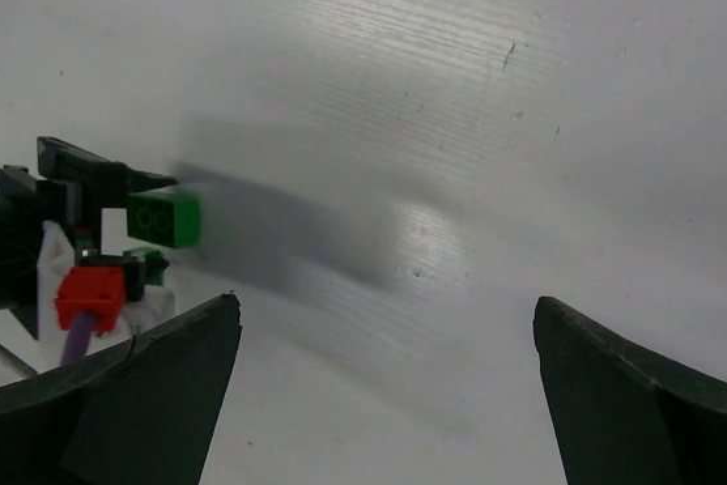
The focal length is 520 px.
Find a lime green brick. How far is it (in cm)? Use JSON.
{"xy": [161, 218], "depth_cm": 34.2}
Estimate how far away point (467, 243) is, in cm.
26.9
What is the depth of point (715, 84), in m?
0.21
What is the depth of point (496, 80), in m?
0.25
